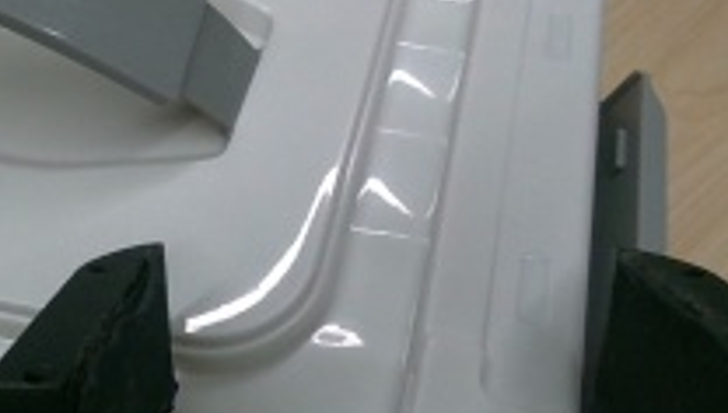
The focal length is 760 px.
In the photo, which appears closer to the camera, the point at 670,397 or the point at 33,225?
the point at 670,397

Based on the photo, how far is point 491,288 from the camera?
129mm

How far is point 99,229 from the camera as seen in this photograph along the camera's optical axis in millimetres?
129

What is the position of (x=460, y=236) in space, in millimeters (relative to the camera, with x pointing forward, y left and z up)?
(138, -17, -6)

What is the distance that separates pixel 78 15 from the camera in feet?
0.41

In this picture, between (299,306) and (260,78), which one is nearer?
(299,306)

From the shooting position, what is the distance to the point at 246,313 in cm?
11.7

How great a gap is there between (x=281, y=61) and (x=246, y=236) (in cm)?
5.0

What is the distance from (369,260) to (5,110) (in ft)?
0.26

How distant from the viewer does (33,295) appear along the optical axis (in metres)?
0.12

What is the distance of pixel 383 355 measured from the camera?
0.393ft

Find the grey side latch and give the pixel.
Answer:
(628,180)

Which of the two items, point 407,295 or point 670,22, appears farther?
point 670,22

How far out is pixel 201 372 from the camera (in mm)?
113

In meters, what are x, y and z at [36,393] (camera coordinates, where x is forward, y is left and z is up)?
(0.066, 0.030, -0.017)

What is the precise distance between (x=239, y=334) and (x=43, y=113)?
0.225 ft

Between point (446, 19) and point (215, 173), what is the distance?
6.9 centimetres

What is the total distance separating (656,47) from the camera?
331 millimetres
